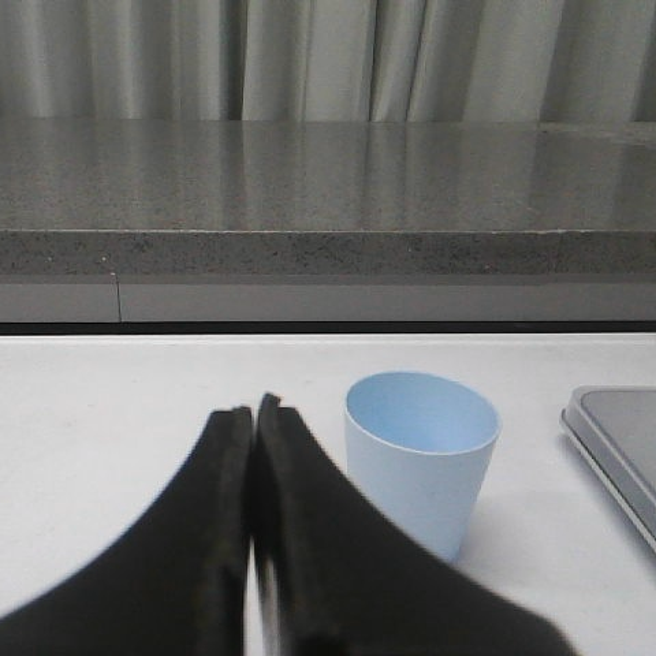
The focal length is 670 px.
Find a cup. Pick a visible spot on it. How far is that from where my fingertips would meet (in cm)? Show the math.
Where the fingertips would meet: pixel (249, 492), depth ≈ 11.6 cm
Cup: pixel (422, 431), depth ≈ 37.5 cm
Ahead = object depth - fingertip depth = 37.5 - 11.6 = 25.9 cm
Right of the fingertips ≈ 9.5 cm
Down from the fingertips ≈ 3.9 cm
Total distance = sqrt(ahead^2 + right^2 + down^2) = sqrt(25.9^2 + 9.5^2 + 3.9^2) = 27.9 cm
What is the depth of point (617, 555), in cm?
35.2
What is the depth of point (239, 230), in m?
0.534
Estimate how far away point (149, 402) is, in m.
0.473
